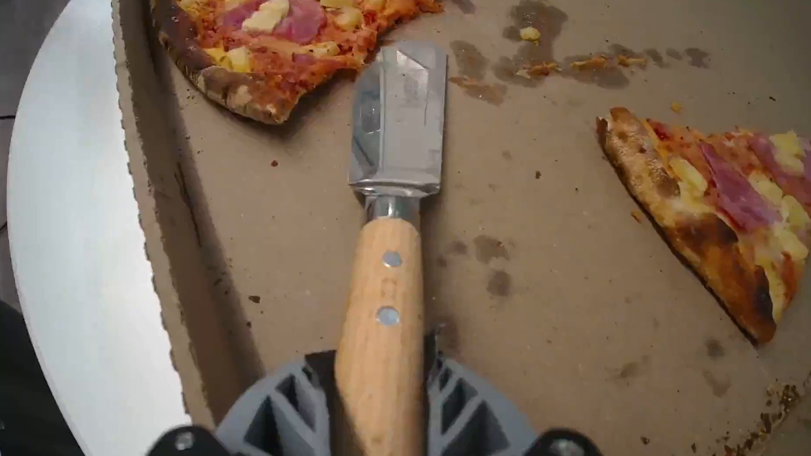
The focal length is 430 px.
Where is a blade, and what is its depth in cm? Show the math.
Position in the image: (400, 92)
Edges: (352, 115), (443, 120)
Span in the image = √((443 - 352)² + (120 - 115)²) = 91 px
Real span ≈ 4.1 cm
Distance from the camera = focal length · real span / span in the image = 430 · 4.1 / 91 = 19.4 cm
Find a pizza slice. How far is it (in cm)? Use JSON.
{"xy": [740, 201], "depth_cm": 19.2}
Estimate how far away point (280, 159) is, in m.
0.211
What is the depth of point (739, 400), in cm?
15.5
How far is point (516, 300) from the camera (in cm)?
17.6
